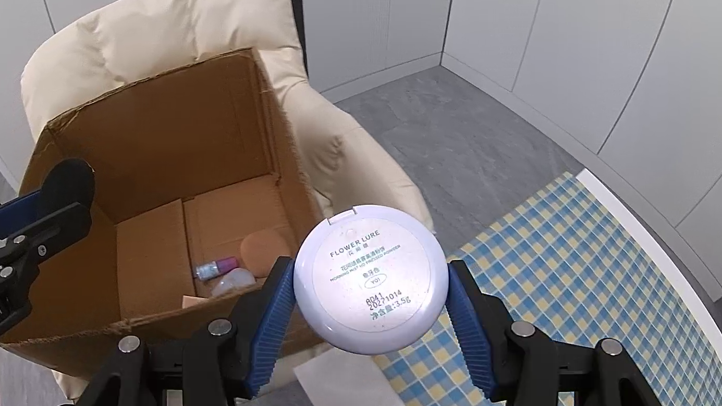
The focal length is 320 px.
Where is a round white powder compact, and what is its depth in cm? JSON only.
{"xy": [369, 278], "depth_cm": 10.6}
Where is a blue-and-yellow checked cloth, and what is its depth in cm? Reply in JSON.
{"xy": [566, 269], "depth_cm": 34.8}
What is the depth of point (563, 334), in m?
0.29
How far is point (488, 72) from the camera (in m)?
1.34
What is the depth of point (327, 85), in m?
1.23
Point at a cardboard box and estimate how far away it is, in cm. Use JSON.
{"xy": [193, 154], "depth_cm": 38.6}
